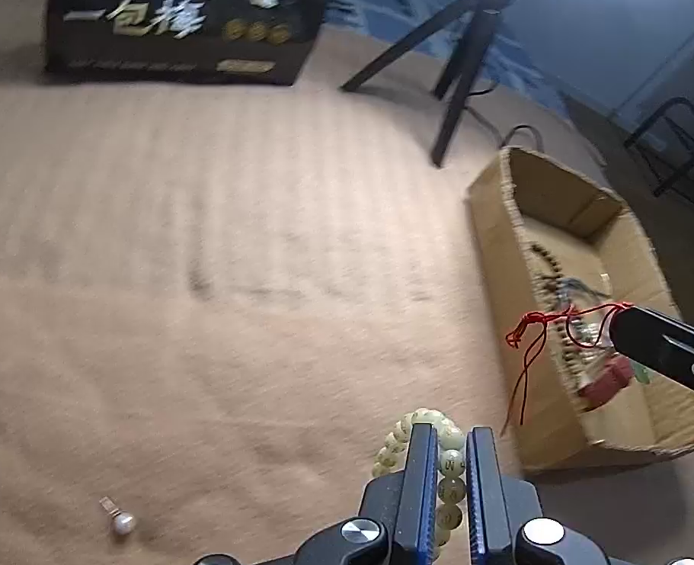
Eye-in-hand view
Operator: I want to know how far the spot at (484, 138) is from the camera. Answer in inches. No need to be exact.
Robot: ~20 inches
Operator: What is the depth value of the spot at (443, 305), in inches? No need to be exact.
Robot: ~13 inches
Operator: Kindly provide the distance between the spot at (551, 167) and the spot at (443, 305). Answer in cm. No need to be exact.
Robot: ~18 centimetres
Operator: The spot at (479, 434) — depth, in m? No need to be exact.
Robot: ~0.11 metres
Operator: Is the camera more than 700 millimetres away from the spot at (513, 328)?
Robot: No
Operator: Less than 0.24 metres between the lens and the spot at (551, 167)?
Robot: No
